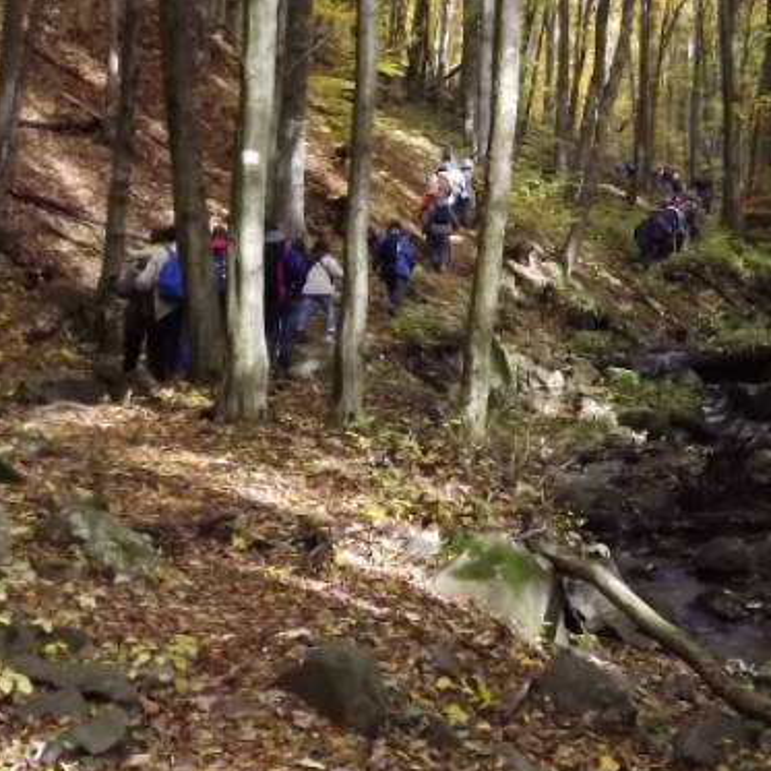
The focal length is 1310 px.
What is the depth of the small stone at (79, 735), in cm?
578.1
